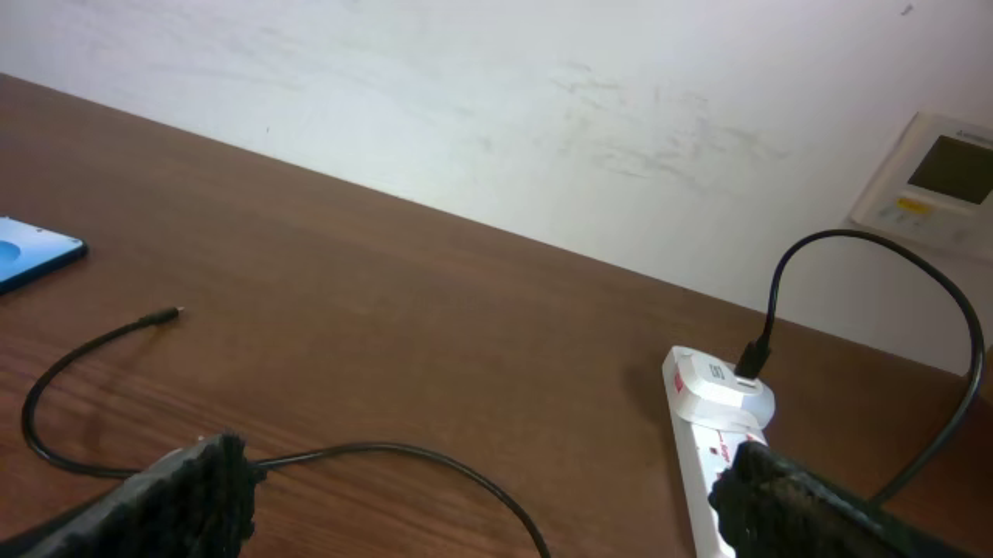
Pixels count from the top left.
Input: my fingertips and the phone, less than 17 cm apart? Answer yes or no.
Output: no
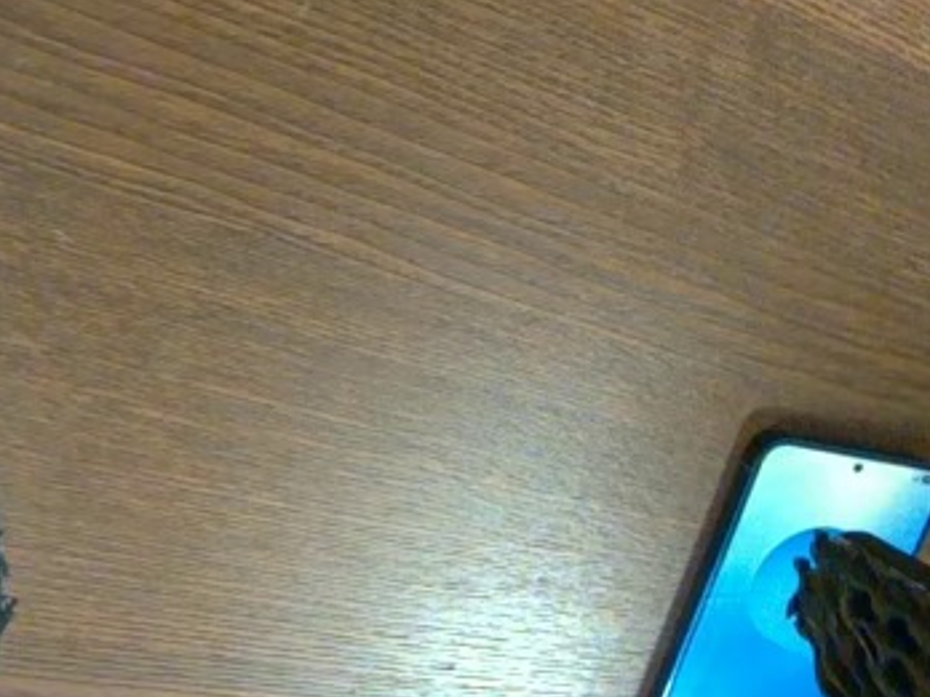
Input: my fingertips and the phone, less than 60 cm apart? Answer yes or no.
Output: yes
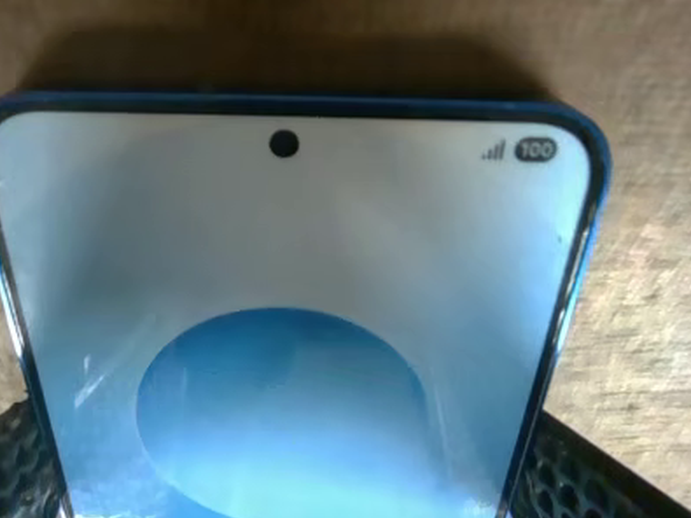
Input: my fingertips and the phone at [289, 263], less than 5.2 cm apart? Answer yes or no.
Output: yes
